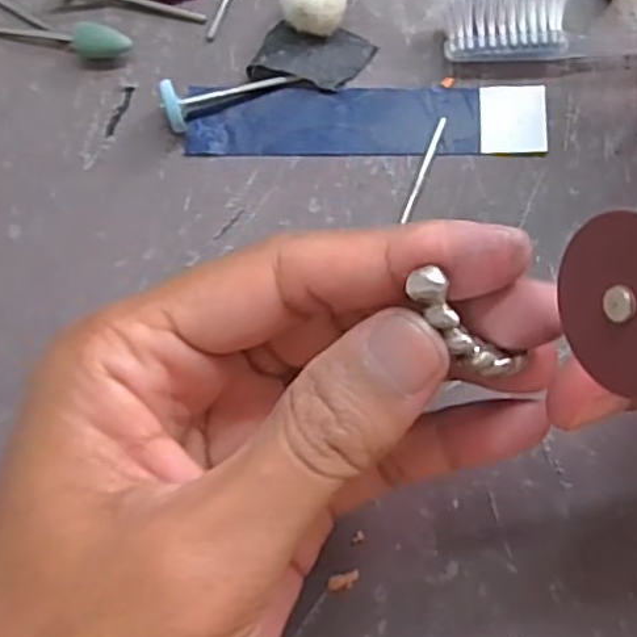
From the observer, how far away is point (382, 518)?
197 mm

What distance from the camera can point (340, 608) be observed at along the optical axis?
0.640ft

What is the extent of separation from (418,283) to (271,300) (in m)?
0.03

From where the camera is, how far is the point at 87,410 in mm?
144

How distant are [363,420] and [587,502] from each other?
90 mm

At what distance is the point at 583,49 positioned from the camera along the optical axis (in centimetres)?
21.1

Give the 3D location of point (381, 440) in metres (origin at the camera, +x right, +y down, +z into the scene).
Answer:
(0.012, 0.021, 0.135)

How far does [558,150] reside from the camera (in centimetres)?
20.6

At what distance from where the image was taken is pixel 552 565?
7.49 inches

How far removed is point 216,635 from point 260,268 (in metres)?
0.06

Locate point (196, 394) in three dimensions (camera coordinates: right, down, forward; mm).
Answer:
(-22, 14, 155)

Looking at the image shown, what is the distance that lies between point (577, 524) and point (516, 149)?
0.338 ft

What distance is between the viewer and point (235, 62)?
22.3 centimetres

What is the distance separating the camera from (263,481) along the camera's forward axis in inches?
5.09

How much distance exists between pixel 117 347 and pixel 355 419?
4.6 cm

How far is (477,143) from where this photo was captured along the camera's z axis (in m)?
0.21

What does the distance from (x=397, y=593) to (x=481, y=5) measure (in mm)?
159

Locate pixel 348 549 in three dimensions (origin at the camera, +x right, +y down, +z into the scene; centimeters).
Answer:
(1.0, 5.6, 19.7)
